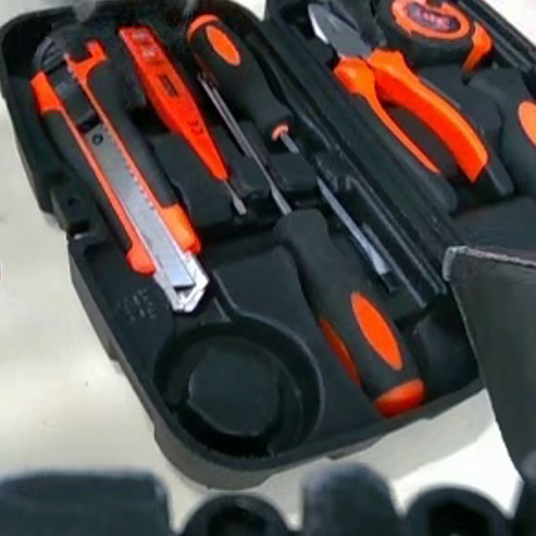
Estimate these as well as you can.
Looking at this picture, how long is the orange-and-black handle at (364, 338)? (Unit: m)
0.090 m
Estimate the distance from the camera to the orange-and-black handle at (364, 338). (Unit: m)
0.264 m
